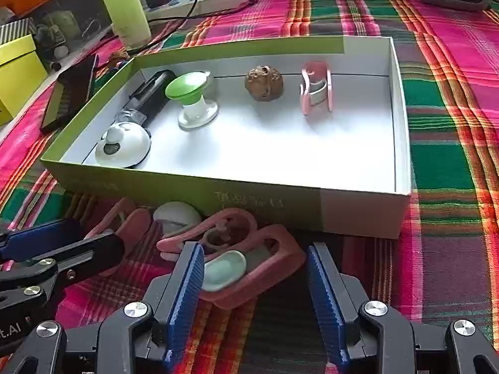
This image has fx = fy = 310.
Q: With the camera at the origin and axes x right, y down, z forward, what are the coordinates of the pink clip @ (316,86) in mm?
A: (46, -63, 208)
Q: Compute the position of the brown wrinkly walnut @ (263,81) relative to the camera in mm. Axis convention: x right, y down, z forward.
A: (9, -66, 213)
